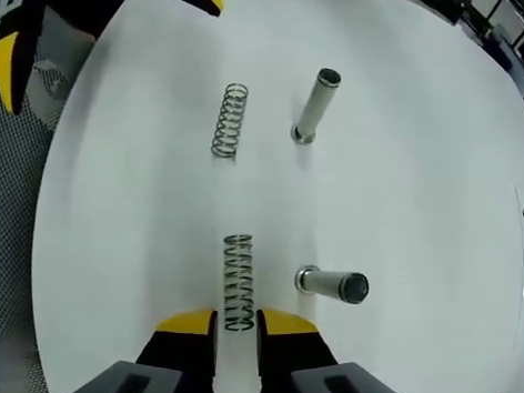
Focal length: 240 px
Depth estimate for the upright bare pin at column 331, row 285, please.
3.2 in
The spring at column 239, row 278: how wide?
0.6 in
